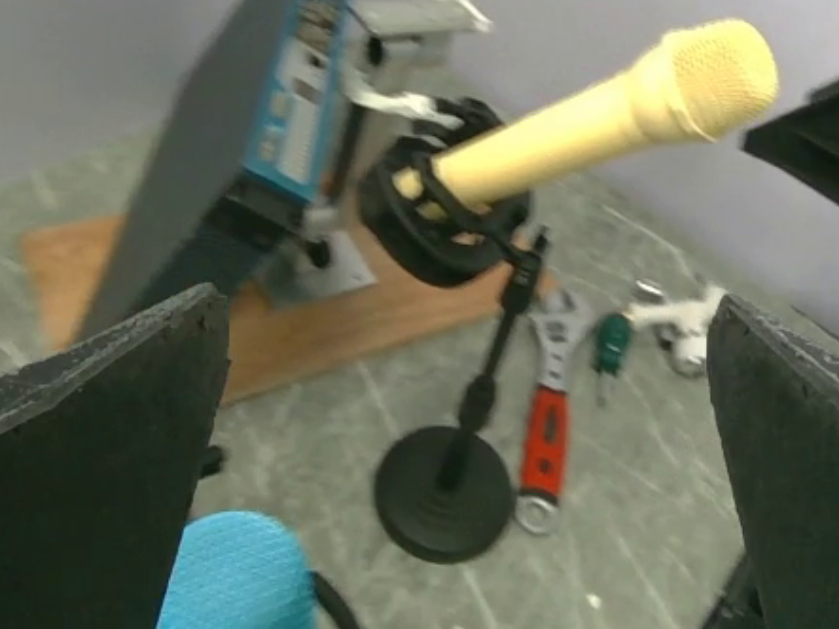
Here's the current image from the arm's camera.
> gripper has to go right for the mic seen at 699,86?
yes
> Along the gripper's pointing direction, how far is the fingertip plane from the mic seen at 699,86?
About 0.167 m, forward only.
